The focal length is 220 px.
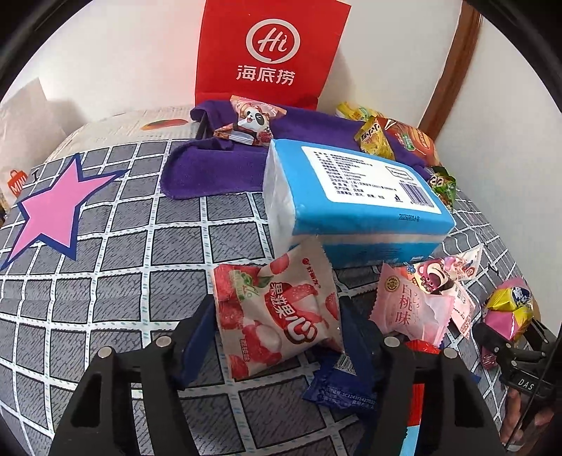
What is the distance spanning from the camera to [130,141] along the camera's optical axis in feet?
0.742

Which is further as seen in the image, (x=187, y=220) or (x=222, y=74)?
(x=222, y=74)

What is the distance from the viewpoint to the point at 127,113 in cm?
30.6

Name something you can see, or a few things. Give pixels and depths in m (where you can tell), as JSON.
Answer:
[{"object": "red paper bag", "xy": [269, 52]}, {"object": "purple towel", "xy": [210, 164], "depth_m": 0.164}, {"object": "dark blue wrapper", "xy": [338, 385], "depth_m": 0.088}, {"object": "blue tissue pack", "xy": [351, 195], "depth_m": 0.120}]

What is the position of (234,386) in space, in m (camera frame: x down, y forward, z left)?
(0.072, 0.091, 0.022)

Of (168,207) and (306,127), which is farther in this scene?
(306,127)

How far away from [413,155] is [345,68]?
285 millimetres

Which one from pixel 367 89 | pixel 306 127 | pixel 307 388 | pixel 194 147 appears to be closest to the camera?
pixel 307 388

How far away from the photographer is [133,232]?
0.138 metres

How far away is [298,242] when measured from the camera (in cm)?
12.0

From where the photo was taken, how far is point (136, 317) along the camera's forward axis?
0.100 m

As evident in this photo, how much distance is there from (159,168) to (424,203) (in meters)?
0.251

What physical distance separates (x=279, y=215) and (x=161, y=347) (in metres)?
0.100

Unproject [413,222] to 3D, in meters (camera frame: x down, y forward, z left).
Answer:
(-0.015, 0.130, -0.096)

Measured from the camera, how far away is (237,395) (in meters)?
0.088

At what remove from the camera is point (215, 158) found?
16.2 centimetres

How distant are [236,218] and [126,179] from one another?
0.430 feet

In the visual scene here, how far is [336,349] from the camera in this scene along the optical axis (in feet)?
0.339
